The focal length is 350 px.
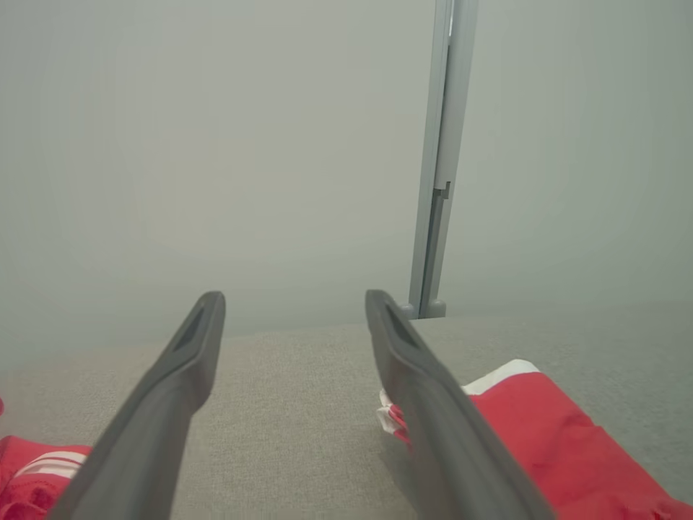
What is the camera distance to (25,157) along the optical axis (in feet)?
1.752

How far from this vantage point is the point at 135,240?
62.7cm

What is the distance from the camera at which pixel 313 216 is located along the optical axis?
70.0 centimetres

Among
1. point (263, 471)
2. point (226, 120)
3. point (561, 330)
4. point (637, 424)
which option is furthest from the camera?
point (226, 120)

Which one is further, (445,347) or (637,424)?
(445,347)

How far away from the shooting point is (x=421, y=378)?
7.4 centimetres

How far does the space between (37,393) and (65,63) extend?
0.506 meters

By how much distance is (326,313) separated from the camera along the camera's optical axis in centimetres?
77.9

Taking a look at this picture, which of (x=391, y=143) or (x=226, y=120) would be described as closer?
(x=226, y=120)

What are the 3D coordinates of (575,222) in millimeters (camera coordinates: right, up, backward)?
(500, 80, -838)

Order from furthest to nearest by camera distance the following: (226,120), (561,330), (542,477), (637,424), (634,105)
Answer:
(634,105) → (226,120) → (561,330) → (637,424) → (542,477)

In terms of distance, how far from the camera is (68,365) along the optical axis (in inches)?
15.07

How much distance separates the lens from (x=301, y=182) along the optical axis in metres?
0.672

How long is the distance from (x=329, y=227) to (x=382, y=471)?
0.509m

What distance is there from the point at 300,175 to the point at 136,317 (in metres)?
0.439

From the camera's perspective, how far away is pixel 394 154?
2.290 ft

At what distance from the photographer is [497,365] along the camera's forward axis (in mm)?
393

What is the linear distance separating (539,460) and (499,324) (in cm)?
27.6

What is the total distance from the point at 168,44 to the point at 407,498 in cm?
67.9

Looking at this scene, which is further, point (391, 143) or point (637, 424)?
point (391, 143)

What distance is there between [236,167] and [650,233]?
0.944 meters

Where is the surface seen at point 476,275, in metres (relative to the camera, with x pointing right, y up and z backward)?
(0.290, -0.036, -0.842)

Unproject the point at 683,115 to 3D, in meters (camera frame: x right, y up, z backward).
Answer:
(0.698, 0.299, -0.799)
